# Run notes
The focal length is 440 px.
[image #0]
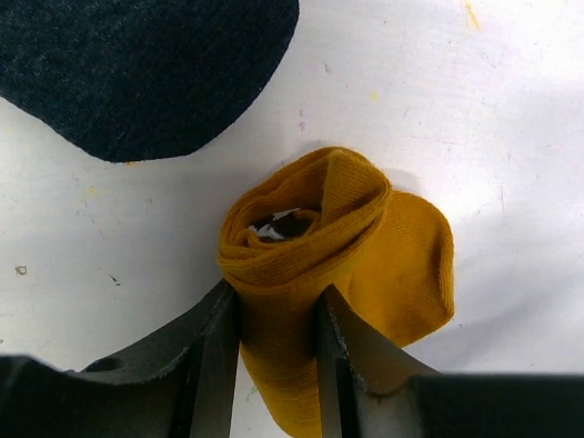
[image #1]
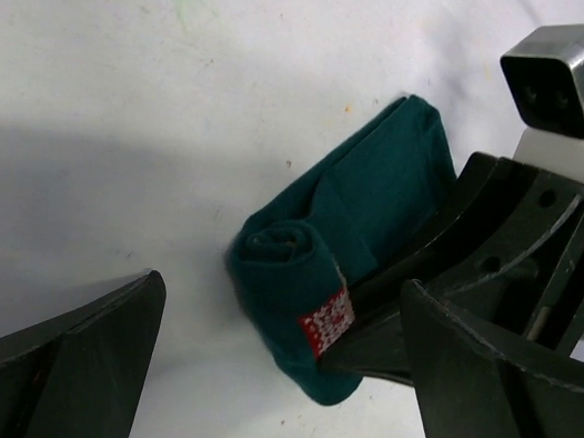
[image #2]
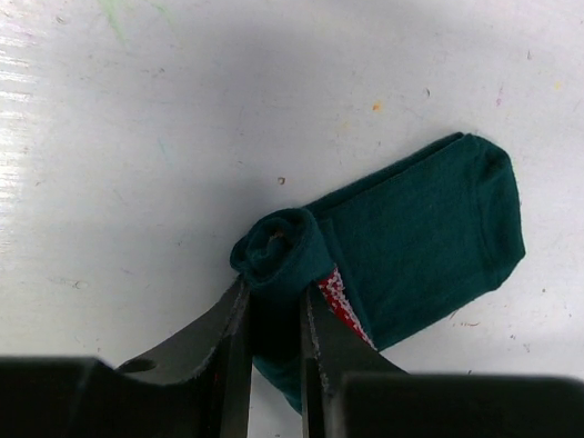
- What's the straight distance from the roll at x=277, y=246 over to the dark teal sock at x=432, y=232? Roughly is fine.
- ~7 cm.
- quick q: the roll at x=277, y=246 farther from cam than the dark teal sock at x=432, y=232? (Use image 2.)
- No.
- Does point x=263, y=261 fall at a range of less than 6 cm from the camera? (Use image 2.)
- No.
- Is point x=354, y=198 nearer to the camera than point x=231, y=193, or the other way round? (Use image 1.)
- Point x=231, y=193.
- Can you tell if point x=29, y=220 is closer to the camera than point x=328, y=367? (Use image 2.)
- No.
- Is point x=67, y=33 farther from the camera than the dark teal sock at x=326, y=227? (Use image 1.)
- No.
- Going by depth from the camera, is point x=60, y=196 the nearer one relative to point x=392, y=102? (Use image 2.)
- Yes.
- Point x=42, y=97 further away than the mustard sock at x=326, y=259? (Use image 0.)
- No.
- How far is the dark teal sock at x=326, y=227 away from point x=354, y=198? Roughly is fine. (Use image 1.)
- ~3 cm.
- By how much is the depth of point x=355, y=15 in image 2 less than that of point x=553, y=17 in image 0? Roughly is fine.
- 6 cm.
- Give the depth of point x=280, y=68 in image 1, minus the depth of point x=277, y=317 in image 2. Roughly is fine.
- 4 cm.
